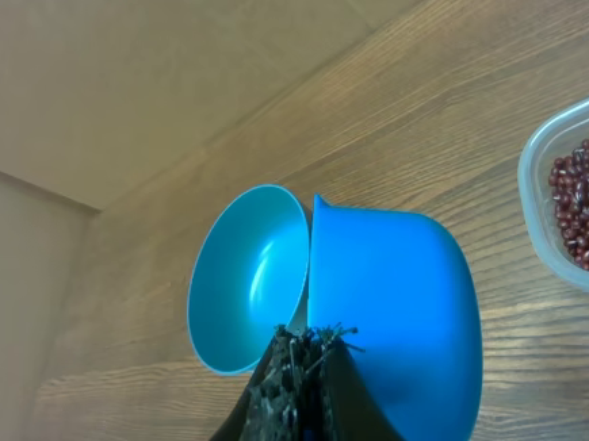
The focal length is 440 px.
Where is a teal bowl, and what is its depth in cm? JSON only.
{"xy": [248, 283], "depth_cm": 46.0}
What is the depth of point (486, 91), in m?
0.405
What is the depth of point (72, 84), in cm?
66.2
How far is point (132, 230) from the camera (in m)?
0.865
